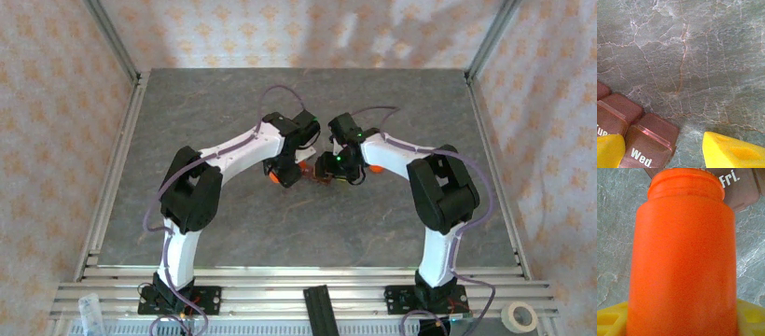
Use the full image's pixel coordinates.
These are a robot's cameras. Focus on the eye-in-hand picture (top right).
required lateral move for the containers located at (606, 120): Left
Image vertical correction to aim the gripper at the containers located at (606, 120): Up
